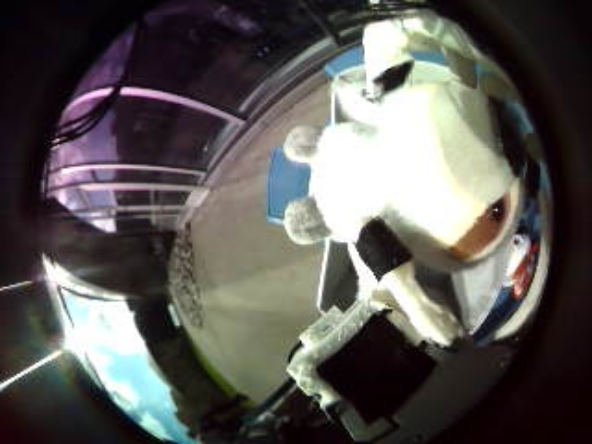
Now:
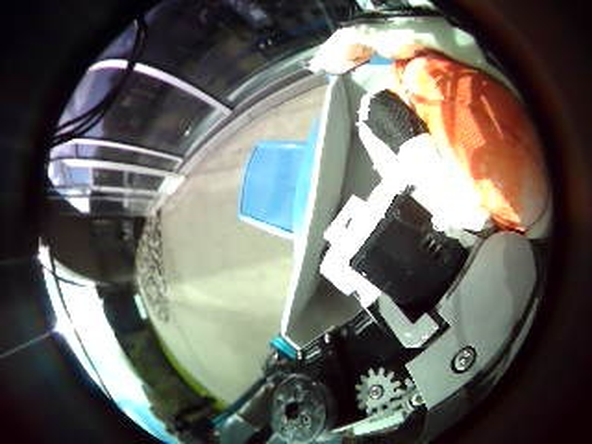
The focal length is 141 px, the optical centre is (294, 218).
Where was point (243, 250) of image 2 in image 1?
[272, 252]
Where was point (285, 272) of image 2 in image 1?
[314, 270]
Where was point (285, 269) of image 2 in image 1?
[314, 266]
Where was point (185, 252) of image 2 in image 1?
[217, 259]
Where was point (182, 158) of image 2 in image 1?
[204, 171]
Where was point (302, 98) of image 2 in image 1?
[310, 99]
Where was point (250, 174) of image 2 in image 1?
[273, 178]
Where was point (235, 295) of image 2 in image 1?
[267, 296]
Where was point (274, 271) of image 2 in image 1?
[304, 269]
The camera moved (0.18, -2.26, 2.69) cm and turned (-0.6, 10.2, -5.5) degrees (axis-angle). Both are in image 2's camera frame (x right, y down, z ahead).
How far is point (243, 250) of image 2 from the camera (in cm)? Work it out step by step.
Same point in image 1: (272, 252)
Lens distortion: small
Without the rotation = (272, 252) rotated by (0.6, -10.2, 5.5) degrees = (242, 248)
Disparity in y = 248 - 250 = -2 px, too small to triangulate
Estimated depth: about 141.3 cm
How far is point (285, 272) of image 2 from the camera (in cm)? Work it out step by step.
Same point in image 1: (314, 270)
Lens distortion: small
Without the rotation = (314, 270) rotated by (0.6, -10.2, 5.5) degrees = (284, 268)
Disparity in y = 268 - 272 = -4 px, too small to triangulate
Estimated depth: about 119.8 cm
